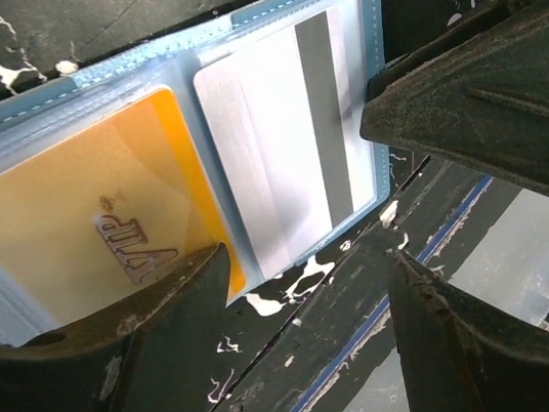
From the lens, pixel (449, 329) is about 7.8 centimetres away.
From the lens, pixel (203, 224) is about 15.1 centimetres away.
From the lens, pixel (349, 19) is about 14.6 centimetres away.
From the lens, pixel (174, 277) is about 11.4 centimetres away.
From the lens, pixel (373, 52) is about 15.9 centimetres away.
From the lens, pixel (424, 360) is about 9.4 centimetres away.
